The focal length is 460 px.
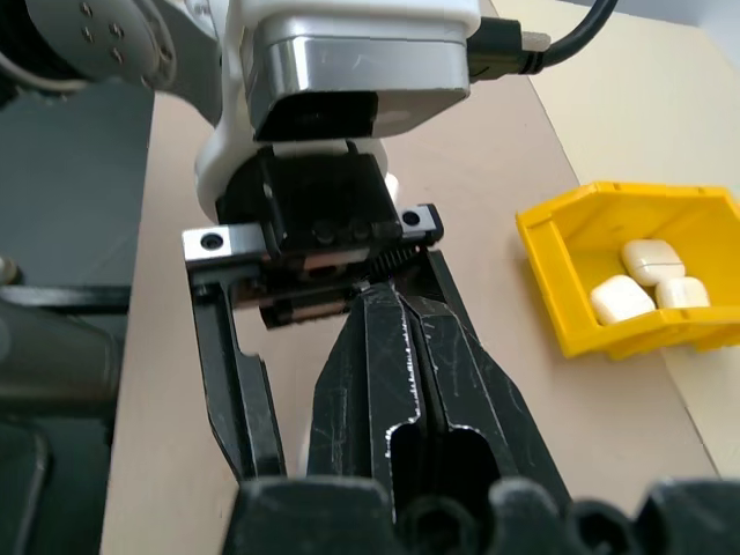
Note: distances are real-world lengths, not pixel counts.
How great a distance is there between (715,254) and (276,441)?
1.302 ft

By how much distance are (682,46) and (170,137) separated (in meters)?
0.74

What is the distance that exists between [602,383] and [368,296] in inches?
11.83

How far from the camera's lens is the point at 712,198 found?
35.1cm

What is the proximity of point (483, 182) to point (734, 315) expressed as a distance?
0.20 meters

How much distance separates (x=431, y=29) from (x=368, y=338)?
0.06m

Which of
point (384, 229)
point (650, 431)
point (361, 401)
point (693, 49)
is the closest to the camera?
point (361, 401)

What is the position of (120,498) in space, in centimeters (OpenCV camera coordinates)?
(-12.0, 10.9, 22.1)

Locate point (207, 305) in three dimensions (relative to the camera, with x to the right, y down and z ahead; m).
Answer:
(-0.043, 0.008, 0.123)

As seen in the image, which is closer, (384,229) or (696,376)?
(384,229)

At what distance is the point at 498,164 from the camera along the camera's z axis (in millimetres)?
415

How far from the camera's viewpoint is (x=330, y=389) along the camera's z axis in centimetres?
6.6

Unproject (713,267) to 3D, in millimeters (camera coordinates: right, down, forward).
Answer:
(278, -8, 359)

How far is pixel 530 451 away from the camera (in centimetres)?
5.9

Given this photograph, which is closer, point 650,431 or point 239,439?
point 239,439

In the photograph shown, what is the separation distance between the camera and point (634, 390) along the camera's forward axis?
12.70 inches

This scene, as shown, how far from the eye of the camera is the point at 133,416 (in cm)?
24.1

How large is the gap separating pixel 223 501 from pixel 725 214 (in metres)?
0.41

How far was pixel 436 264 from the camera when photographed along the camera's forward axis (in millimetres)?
145

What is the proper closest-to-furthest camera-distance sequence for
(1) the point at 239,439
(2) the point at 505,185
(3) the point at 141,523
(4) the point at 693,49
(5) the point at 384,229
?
(1) the point at 239,439
(5) the point at 384,229
(3) the point at 141,523
(2) the point at 505,185
(4) the point at 693,49

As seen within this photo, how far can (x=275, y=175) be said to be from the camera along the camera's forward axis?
4.92 inches

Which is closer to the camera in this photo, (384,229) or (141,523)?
(384,229)

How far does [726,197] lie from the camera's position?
34.7 cm
